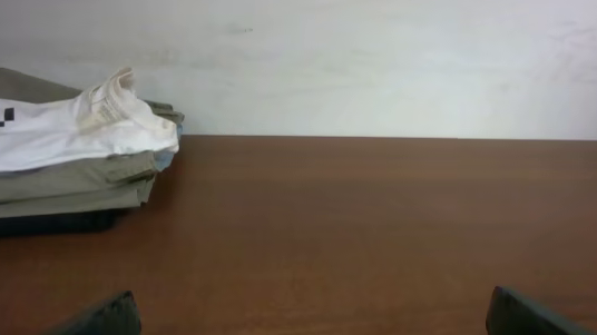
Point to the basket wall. not in view
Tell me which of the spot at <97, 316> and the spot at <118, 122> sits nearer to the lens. spot at <97, 316>
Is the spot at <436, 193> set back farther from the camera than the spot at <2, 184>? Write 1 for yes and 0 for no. 1
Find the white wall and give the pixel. <405, 46>
